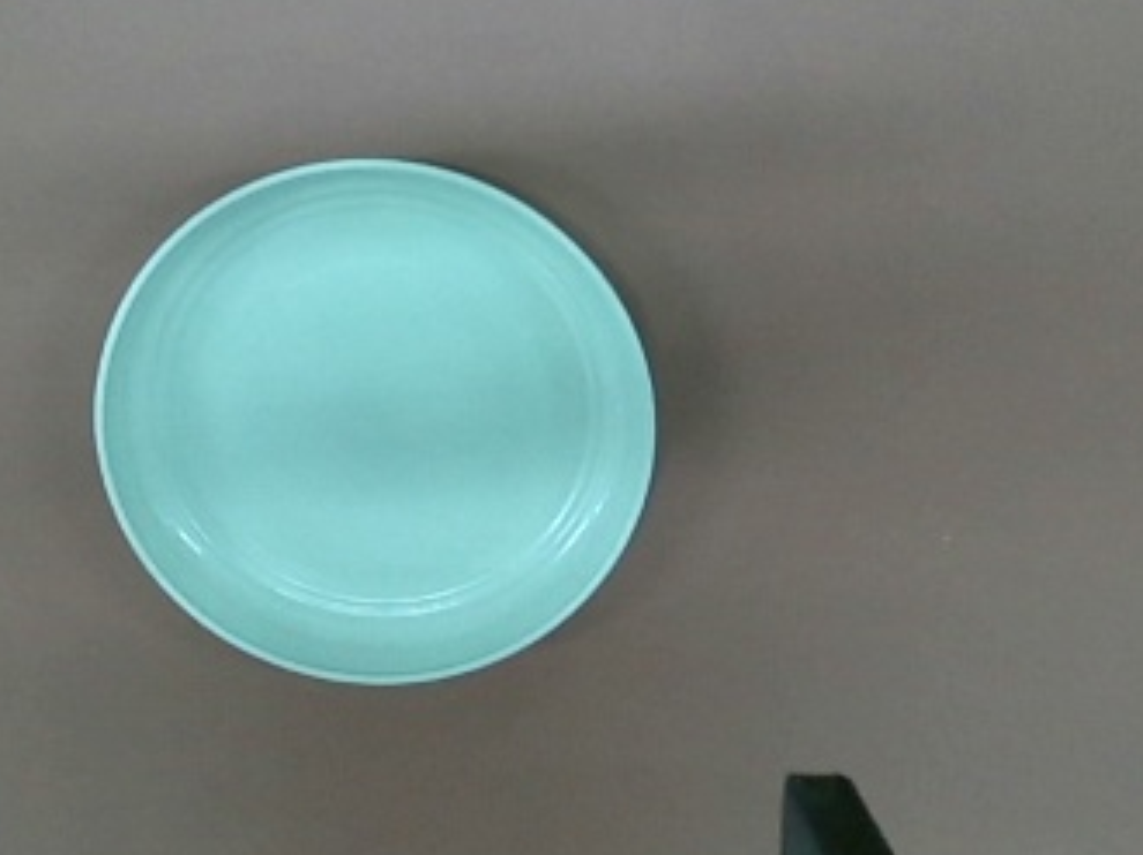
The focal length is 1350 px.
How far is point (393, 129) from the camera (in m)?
0.47
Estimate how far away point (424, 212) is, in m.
0.47
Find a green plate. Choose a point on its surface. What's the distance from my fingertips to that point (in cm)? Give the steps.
Where the fingertips would meet: pixel (390, 805), depth ≈ 16.4 cm
Green plate: pixel (375, 403), depth ≈ 49.1 cm
Forward = object depth − fingertip depth = 49.1 − 16.4 = 32.7 cm
Right of the fingertips ≈ -2.6 cm
Down from the fingertips ≈ -2.4 cm
Total distance = √(forward² + right² + down²) = √(32.7² + (-2.6)² + (-2.4)²) = 32.9 cm
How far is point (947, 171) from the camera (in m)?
0.47
